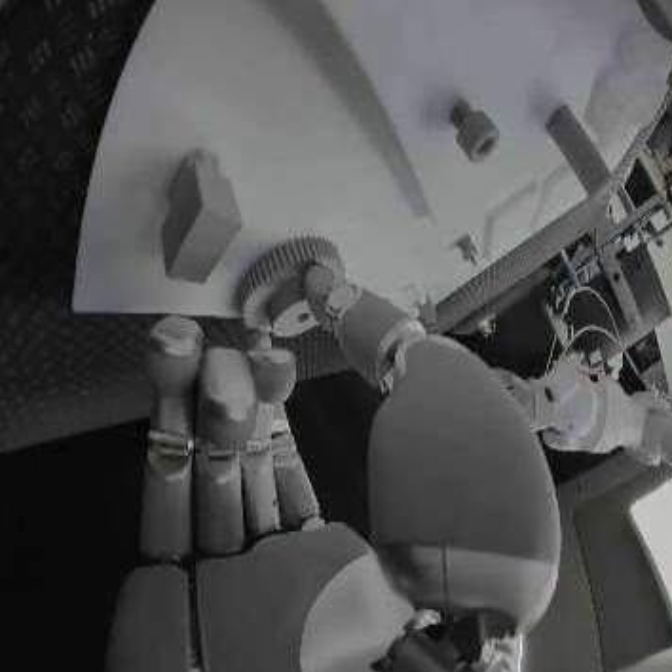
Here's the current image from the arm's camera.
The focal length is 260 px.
The gear @ <278, 278> is at a depth of 11.6 cm.
The spot at pixel <242, 158> is at a depth of 7.2 cm.
The spot at pixel <329, 122> is at a depth of 7.6 cm.
The spot at pixel <261, 145> is at a depth of 7.2 cm.
The spot at pixel <485, 293> is at a depth of 52.8 cm.
